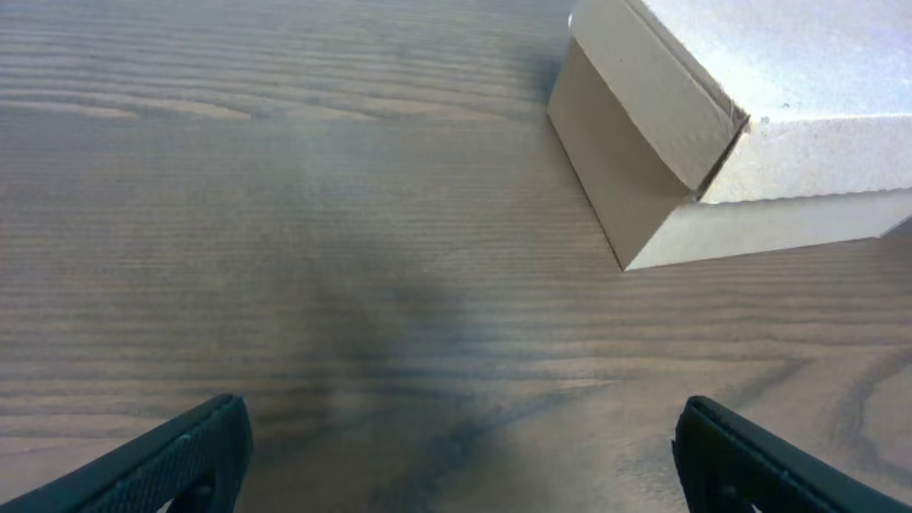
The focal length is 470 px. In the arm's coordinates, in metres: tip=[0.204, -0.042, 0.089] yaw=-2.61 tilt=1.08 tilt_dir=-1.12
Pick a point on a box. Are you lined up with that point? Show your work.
Box: at (730, 106)
Spot straight below the gripper: (416, 495)
Gap right in the image: about 0.101 m
Gap up in the image: about 0.118 m
Image right, in the arm's axes = (cos(yaw), sin(yaw)) = (cos(-2.61), sin(-2.61)) = (-0.862, -0.507)
Image up, in the arm's axes = (-sin(yaw), cos(yaw)) = (0.507, -0.862)
Move = gap right * image right + gap up * image up = 0.101 * (-0.862, -0.507) + 0.118 * (0.507, -0.862) = (-0.027, -0.153) m
New position = tip + move = (0.204, -0.042) + (-0.027, -0.153) = (0.177, -0.195) m
Distance to move = sqrt((-0.027)^2 + (-0.153)^2) = 0.155 m
Lined up (within 0.02 m)? 0.155 >= 0.02, so no
